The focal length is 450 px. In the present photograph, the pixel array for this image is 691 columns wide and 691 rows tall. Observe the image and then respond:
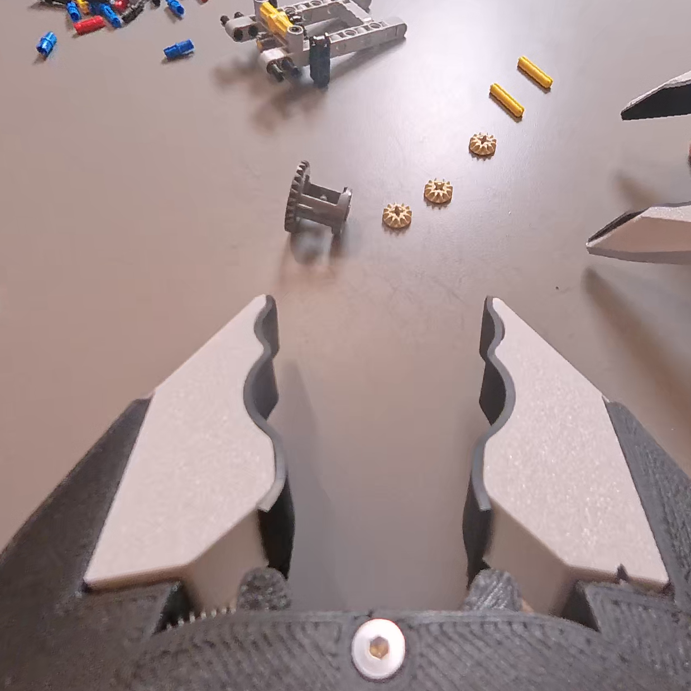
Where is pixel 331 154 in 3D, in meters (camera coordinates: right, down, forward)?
(-0.005, -0.091, 0.215)

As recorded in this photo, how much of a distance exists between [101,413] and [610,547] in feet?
0.543

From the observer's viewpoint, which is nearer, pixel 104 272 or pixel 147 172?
pixel 104 272

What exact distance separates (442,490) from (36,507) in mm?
135

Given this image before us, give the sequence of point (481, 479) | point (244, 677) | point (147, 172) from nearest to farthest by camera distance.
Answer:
point (244, 677) < point (481, 479) < point (147, 172)

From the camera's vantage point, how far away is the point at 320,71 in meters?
0.226

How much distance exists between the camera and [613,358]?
162mm

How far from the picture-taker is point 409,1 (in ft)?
0.854

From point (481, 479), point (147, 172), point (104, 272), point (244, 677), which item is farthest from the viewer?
point (147, 172)

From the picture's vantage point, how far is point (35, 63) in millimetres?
257

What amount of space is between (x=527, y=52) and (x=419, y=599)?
0.268m

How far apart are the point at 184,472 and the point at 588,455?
0.228ft

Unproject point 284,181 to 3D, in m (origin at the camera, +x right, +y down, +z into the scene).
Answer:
(-0.026, -0.076, 0.210)

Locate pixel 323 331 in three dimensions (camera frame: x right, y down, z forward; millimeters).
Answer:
(-7, -5, 177)

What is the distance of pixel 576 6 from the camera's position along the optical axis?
0.815 ft

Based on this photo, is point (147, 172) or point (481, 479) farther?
point (147, 172)

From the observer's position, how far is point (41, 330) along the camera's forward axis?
0.187m

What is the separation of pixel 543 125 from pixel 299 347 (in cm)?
16.3

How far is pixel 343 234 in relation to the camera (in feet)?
0.640

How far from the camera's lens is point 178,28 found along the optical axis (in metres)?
0.262

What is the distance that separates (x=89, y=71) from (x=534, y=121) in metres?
0.235

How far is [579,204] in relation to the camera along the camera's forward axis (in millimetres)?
192
